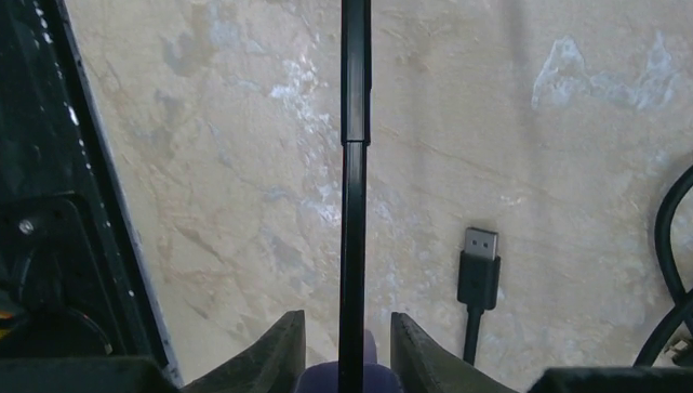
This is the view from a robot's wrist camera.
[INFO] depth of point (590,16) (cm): 19.7
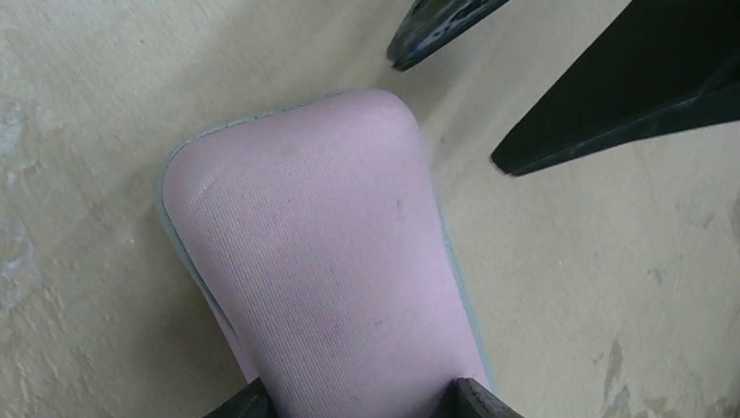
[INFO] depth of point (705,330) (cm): 33.5
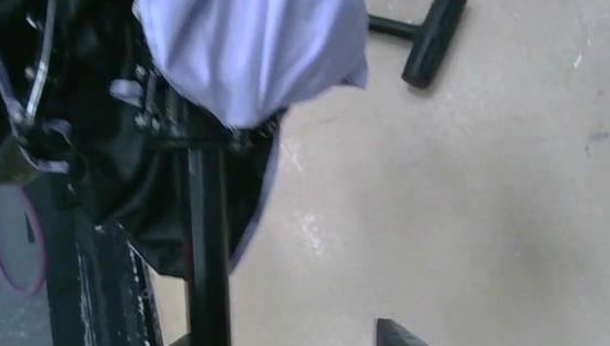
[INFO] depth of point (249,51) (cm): 9.6
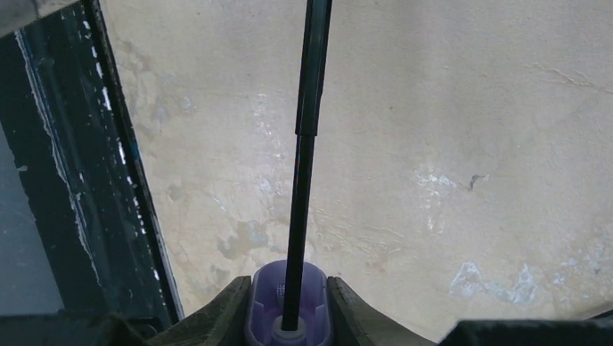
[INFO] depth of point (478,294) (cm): 29.0
